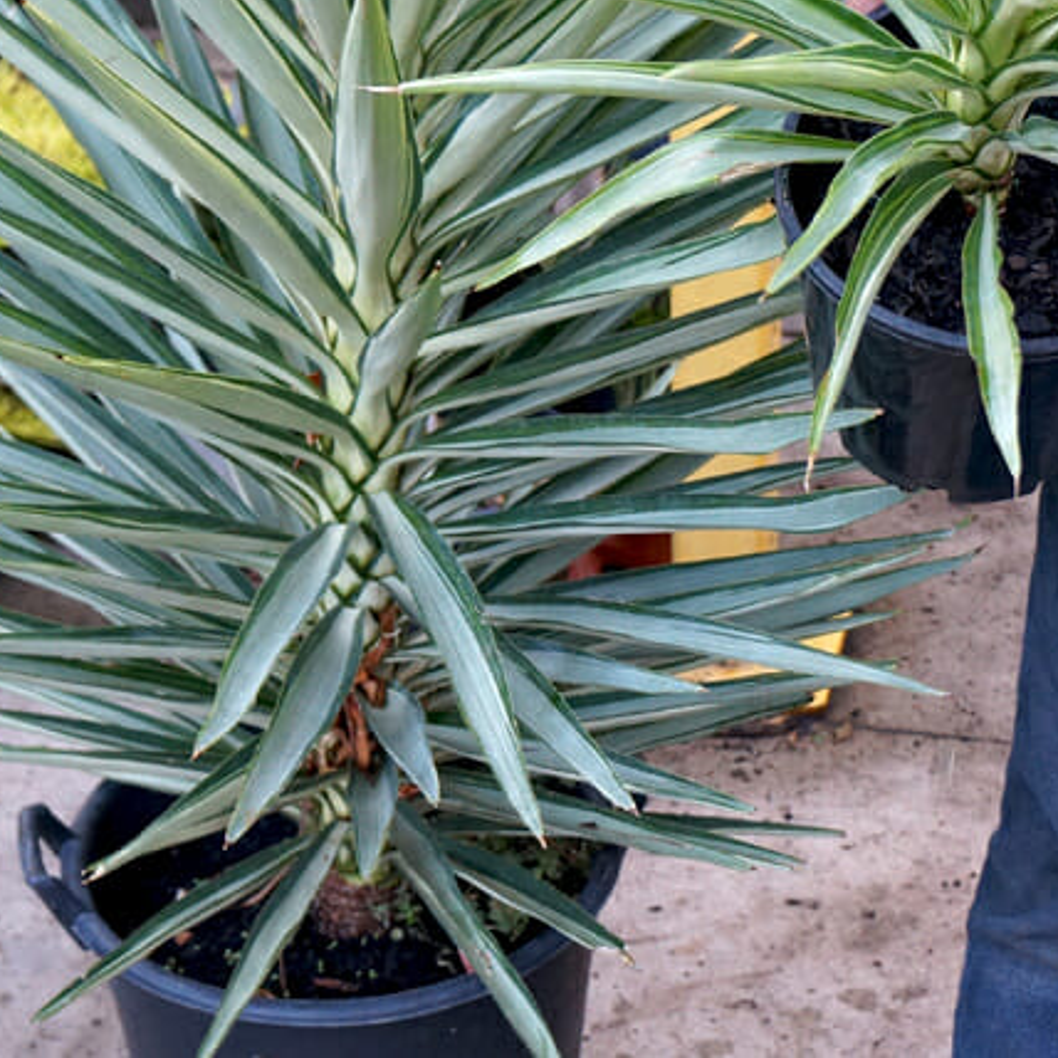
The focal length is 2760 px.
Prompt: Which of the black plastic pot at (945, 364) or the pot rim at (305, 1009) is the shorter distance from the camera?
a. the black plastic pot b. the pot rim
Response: a

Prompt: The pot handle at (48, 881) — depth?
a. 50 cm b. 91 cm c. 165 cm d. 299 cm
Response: c

